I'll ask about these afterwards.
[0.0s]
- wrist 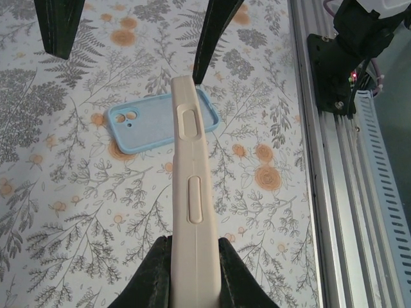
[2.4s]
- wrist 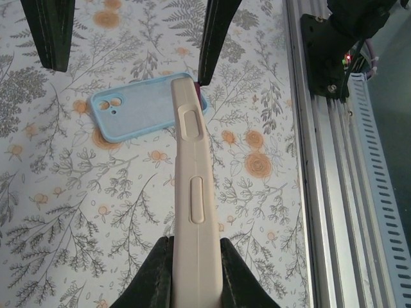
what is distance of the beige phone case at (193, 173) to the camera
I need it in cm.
8.9

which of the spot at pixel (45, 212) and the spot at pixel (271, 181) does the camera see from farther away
spot at pixel (271, 181)

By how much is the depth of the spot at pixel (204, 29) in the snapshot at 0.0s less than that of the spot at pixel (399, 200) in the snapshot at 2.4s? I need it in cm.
28.1

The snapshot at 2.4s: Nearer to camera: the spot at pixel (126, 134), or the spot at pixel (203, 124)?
spot at pixel (203, 124)

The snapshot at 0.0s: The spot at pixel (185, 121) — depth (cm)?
11.4

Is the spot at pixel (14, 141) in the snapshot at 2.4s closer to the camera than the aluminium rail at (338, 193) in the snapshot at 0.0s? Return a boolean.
true

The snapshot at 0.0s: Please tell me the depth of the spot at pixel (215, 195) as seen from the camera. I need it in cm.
36.5

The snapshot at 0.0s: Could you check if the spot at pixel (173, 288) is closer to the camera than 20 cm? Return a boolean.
true

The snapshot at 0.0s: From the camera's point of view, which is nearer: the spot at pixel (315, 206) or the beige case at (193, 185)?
beige case at (193, 185)

